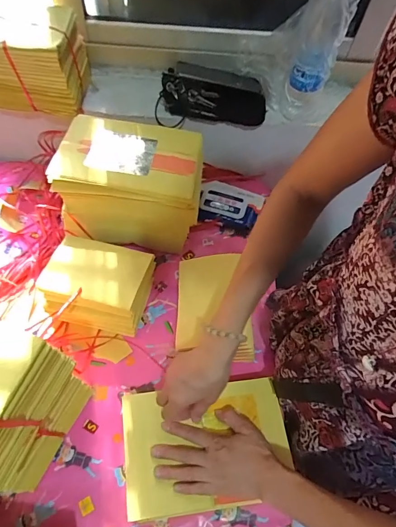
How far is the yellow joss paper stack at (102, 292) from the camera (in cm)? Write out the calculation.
Opposite edges: (38, 276), (146, 304)
Physical size ≈ 19.6 cm
Size in pixels = √((146 − 38)² + (304 − 276)²) = 112 px
Focal length ≈ 340 px
Distance from the camera = focal length × physical size / size in pixels = 340 × 19.6 / 112 = 59.5 cm
